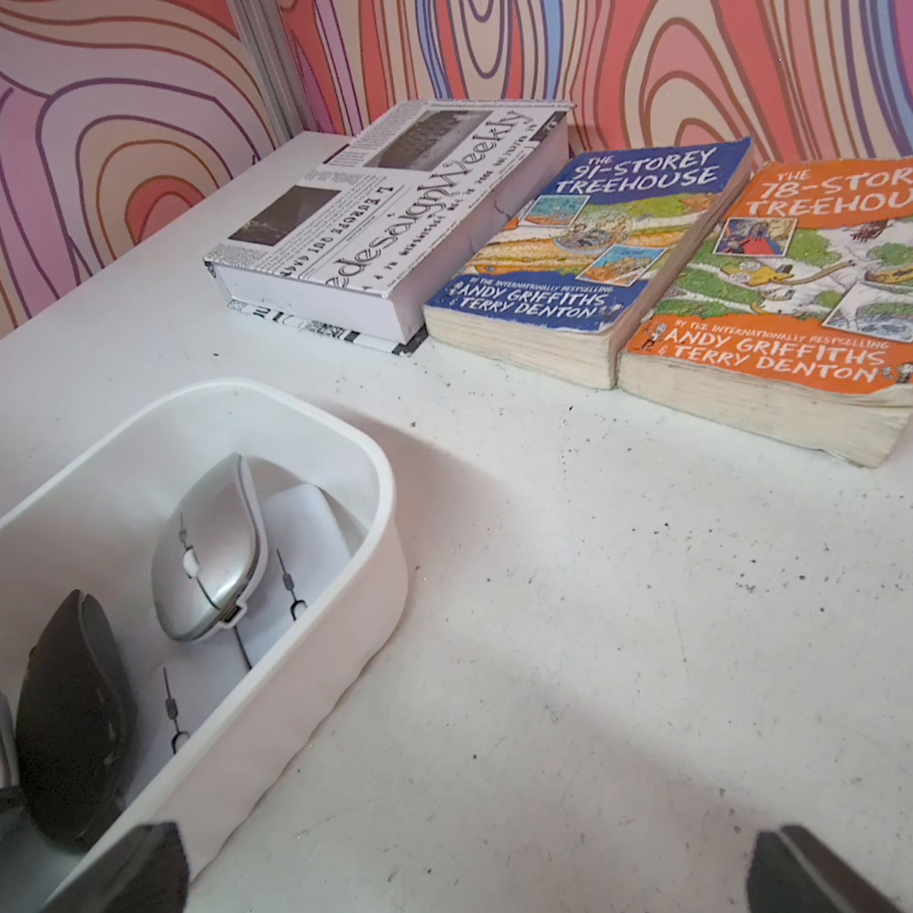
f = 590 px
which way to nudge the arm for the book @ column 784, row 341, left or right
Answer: right
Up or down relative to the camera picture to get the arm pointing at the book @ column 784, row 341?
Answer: up
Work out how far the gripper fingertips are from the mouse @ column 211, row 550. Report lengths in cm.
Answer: 18.9 centimetres
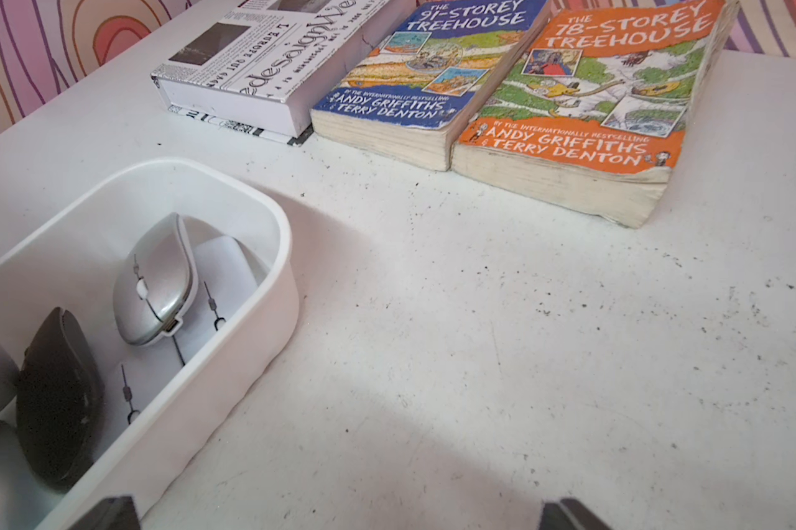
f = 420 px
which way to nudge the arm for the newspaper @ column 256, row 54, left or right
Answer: left
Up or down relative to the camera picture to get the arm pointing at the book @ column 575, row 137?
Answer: up
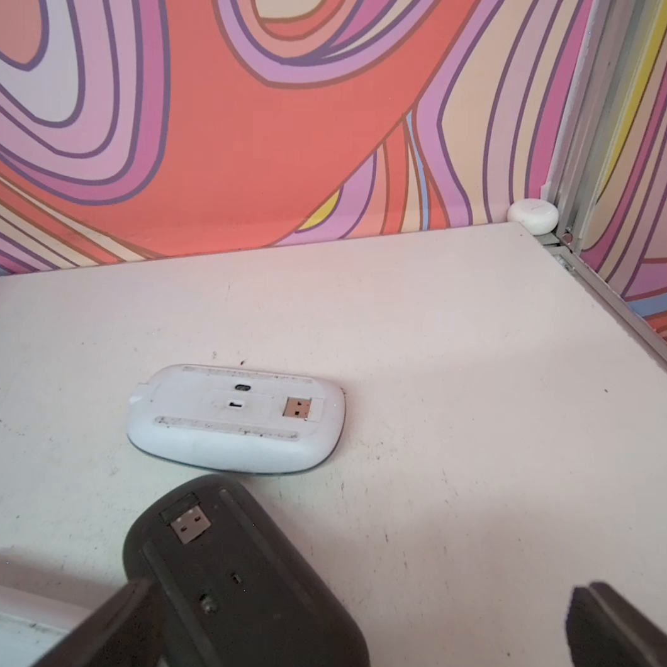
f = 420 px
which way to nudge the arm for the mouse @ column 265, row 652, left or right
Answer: left
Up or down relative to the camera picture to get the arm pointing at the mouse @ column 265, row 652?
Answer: down
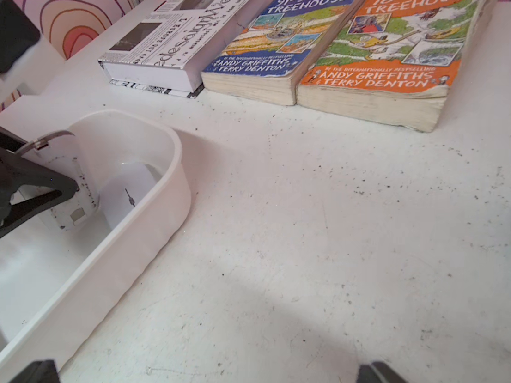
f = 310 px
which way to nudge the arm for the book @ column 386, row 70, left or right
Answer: right
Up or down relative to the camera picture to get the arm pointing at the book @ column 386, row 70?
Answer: up
